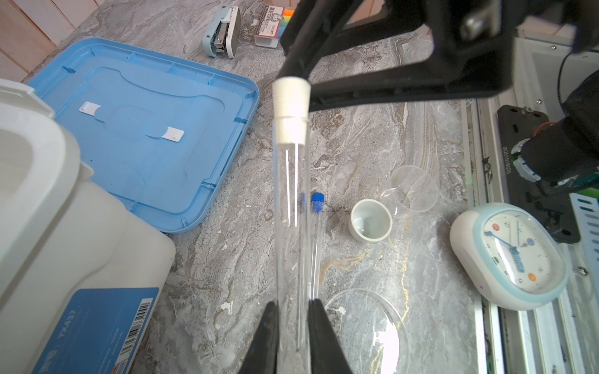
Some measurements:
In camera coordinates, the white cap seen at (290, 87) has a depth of 3 inches.
